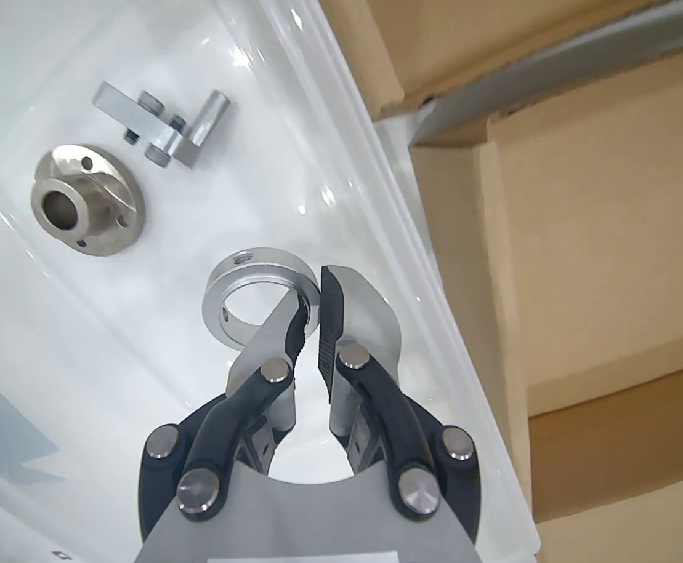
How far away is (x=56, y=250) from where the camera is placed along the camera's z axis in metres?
0.161

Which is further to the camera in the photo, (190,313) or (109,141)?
(190,313)

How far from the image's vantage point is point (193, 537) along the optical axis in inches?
2.01

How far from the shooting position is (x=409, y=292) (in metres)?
0.170

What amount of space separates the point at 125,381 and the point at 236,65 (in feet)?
0.716

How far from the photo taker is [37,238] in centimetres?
15.7

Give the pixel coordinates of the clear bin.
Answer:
(332,152)

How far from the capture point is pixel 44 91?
0.123 meters

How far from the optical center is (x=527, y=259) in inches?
6.48

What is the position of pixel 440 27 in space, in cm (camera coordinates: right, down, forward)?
(4.1, -10.3, 11.3)

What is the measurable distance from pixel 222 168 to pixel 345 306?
0.330ft

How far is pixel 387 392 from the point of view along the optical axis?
79 millimetres

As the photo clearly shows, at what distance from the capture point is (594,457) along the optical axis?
18.4cm

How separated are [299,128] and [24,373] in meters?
0.274

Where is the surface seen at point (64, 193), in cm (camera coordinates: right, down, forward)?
(-12.4, -3.9, 11.9)

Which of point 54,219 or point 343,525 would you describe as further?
point 54,219

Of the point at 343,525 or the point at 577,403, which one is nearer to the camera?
the point at 343,525

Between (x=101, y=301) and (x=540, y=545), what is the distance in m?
0.308
